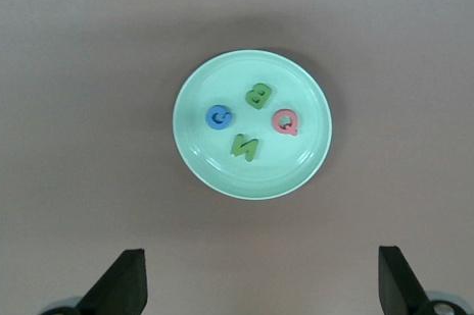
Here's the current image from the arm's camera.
The mint green plate is roughly 20cm across.
